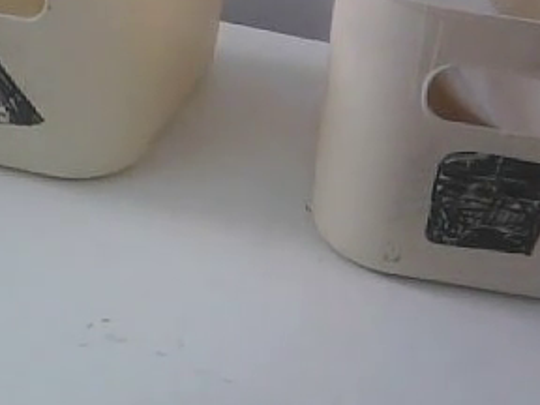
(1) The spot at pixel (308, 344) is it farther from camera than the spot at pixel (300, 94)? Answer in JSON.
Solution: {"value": false}
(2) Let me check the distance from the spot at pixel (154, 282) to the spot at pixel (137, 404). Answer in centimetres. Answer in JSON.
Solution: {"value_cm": 8.6}
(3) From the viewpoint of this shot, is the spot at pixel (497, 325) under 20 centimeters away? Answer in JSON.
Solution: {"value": false}
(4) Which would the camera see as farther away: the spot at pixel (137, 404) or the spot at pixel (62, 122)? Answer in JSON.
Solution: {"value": "spot at pixel (62, 122)"}
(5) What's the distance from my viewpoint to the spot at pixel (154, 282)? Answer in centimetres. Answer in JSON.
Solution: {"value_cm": 45.3}
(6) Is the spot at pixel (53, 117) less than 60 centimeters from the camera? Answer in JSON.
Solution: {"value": true}
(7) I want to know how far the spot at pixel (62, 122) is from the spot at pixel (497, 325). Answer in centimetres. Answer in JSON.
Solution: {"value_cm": 25.1}
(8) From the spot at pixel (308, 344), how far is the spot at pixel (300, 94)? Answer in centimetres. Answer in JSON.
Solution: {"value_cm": 27.8}
